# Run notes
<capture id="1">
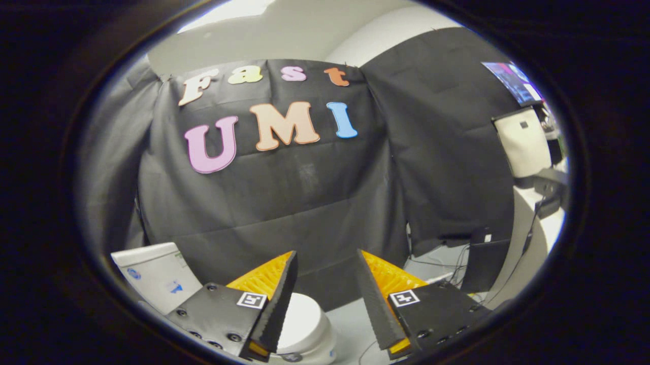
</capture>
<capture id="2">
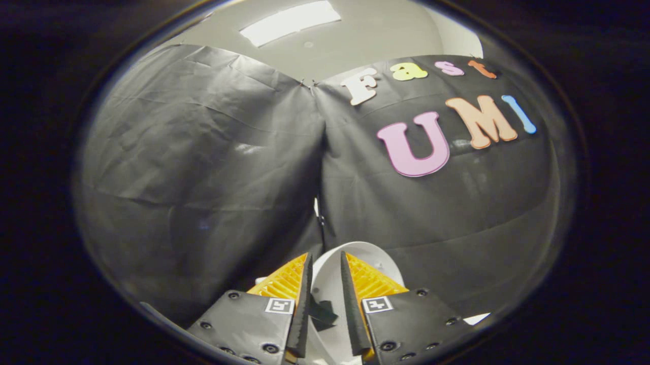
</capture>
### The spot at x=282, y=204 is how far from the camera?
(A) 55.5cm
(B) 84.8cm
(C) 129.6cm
A

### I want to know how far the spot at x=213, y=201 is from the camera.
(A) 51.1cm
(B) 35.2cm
B

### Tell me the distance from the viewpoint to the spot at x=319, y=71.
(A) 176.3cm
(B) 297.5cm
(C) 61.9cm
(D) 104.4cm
D

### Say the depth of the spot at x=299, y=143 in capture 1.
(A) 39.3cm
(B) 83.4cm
B

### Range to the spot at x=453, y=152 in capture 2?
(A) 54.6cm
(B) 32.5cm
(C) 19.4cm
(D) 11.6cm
A

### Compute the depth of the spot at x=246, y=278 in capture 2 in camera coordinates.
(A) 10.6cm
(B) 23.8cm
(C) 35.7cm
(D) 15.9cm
C

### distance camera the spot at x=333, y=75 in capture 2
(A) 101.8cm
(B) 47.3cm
A

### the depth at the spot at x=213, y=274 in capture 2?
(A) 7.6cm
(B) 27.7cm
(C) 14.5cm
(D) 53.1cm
B

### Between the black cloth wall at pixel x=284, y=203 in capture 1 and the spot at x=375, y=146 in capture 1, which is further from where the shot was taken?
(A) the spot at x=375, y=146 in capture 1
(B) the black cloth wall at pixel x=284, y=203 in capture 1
A

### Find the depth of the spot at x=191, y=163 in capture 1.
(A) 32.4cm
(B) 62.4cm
B

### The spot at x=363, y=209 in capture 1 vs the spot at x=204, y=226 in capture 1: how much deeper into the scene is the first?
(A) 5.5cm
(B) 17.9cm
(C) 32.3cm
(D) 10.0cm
C

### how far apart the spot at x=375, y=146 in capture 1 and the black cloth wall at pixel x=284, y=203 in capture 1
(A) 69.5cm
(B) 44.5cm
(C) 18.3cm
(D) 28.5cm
A

